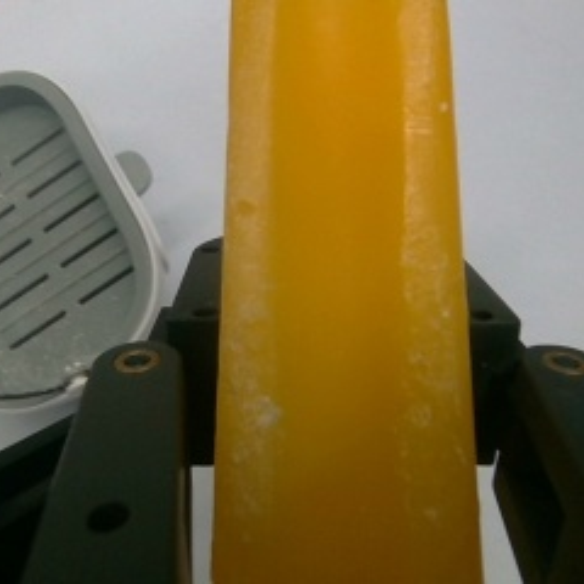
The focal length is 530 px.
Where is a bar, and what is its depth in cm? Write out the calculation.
Position in the image: (344, 293)
Edge pixels: (222, 291), (465, 291)
Apparent span = 465 - 222 = 243 px
True span ≈ 3.5 cm
Distance from the camera = focal length × true span / apparent span = 530 × 3.5 / 243 = 7.6 cm
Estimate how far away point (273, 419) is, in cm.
7.1
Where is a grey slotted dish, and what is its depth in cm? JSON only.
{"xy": [1, 239], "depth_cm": 20.2}
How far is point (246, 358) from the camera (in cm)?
7.4
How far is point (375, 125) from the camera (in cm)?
7.9
